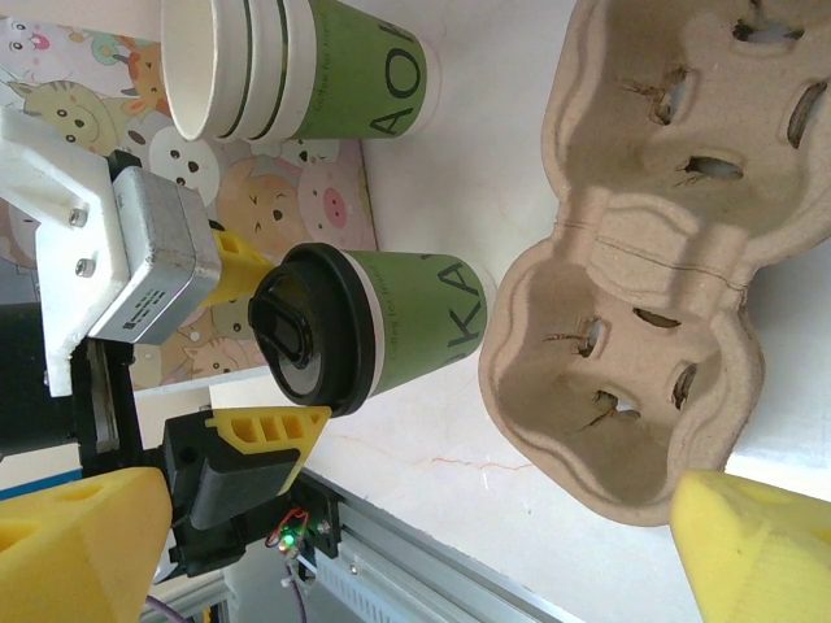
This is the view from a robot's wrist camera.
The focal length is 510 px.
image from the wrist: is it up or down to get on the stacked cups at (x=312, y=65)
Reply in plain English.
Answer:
To aim directly at the stacked cups at (x=312, y=65), the end effector must shift, in its own camera frame, up.
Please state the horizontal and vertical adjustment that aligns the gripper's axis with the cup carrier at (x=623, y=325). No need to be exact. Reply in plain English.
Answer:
To center the cup carrier at (x=623, y=325) on the tool axis, the gripper moves 93mm to the right and 37mm down.
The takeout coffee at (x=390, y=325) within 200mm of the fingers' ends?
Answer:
Yes.
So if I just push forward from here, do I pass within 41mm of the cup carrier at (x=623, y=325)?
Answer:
No.
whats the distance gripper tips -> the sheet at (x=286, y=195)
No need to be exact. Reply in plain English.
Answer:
The distance from the fingertips to the sheet at (x=286, y=195) is 278mm.
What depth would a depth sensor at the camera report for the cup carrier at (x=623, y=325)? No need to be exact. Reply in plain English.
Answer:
From where the picture was taken, the cup carrier at (x=623, y=325) is about 232mm away.
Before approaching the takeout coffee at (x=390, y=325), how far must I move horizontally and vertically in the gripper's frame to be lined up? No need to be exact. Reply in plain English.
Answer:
Aligning the claw with the takeout coffee at (x=390, y=325) in the gripper frame takes 13mm to the left and 38mm down.
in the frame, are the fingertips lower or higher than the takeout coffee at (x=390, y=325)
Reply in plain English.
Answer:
The fingertips are lower in the frame.
